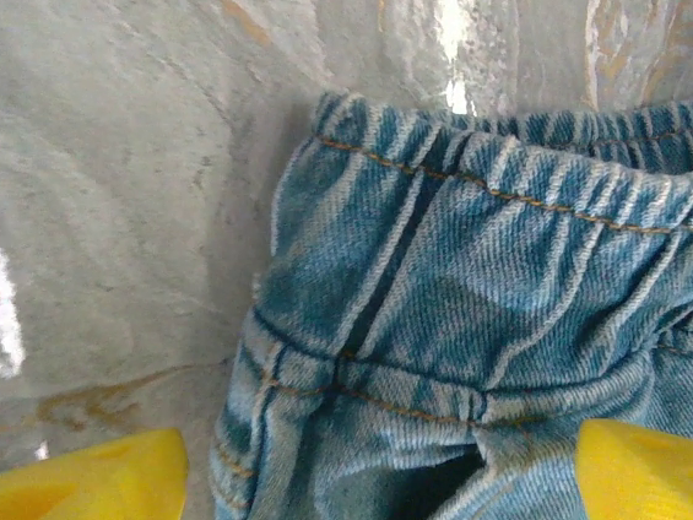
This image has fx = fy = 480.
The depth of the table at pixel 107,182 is 3.7 inches.
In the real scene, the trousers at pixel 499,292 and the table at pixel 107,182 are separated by 3.3 inches, point to point.
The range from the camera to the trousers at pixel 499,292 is 4.2 inches.
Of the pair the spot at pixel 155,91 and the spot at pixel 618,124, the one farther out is the spot at pixel 618,124.
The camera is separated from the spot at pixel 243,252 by 4.1 inches.
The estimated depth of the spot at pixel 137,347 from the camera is 4.0 inches.
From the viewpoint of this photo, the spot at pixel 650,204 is 4.4 inches away.
